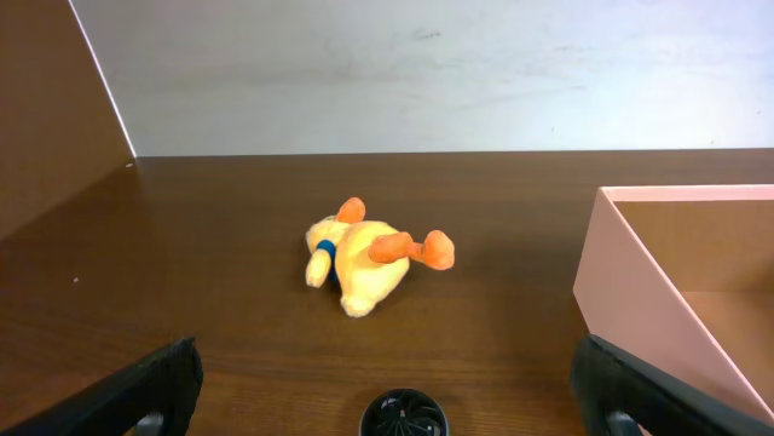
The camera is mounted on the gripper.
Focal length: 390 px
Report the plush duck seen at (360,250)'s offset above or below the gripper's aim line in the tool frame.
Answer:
It's 9.1 cm down in the gripper's frame.
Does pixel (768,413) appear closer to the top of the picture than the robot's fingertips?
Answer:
No.
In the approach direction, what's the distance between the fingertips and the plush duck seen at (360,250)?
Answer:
20.5 cm or so.
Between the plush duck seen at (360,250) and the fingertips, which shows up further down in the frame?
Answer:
The fingertips are further down in the frame.
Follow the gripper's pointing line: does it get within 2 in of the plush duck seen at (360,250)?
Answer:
no
